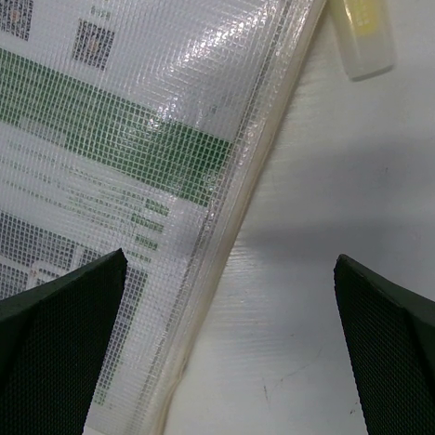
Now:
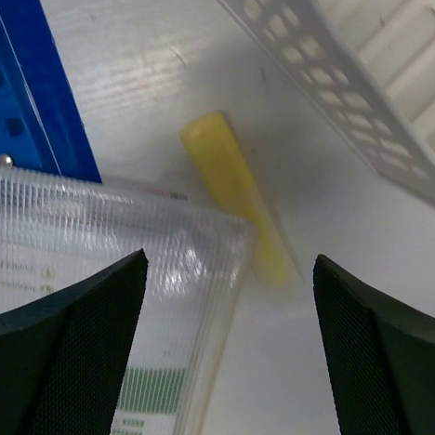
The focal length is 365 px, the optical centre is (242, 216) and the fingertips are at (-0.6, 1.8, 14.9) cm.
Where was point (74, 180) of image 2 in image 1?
out of view
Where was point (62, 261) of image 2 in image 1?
out of view
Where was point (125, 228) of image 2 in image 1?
out of view
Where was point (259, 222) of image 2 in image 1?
out of view
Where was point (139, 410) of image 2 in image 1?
[167, 191]
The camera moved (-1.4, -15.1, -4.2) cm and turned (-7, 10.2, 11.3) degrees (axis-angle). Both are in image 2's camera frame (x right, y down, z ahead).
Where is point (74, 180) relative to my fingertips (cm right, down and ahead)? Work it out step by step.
In image 1: out of view, so can't triangulate
Estimated depth ≈ 17.5 cm
Right of the camera = (x - centre x) * depth / focal length = (74 - 242) * 17.5 / 365 = -8.1 cm
Down from the camera = (y - centre y) * depth / focal length = (180 - 216) * 17.5 / 365 = -1.7 cm
From the fingertips = (right, down, depth) - fingertips = (-8.1, -1.7, 17.5) - (-0.6, 1.8, 14.9) = (-7.5, -3.5, 2.6) cm
Between the fingers? no
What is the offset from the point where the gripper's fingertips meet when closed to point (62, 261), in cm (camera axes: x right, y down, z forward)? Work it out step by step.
In image 1: out of view, so can't triangulate
Estimated depth ≈ 18.5 cm
Right of the camera = (x - centre x) * depth / focal length = (62 - 242) * 18.5 / 365 = -9.1 cm
Down from the camera = (y - centre y) * depth / focal length = (261 - 216) * 18.5 / 365 = 2.3 cm
From the fingertips = (right, down, depth) - fingertips = (-9.1, 2.3, 18.5) - (-0.6, 1.8, 14.9) = (-8.5, 0.5, 3.6) cm
Between the fingers? no
